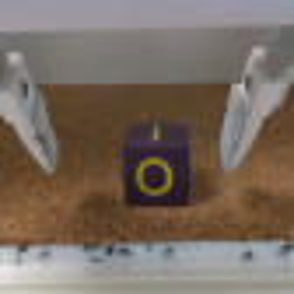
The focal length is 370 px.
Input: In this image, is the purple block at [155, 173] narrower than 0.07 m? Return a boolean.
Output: True
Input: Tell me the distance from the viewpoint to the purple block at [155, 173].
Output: 18.3 cm
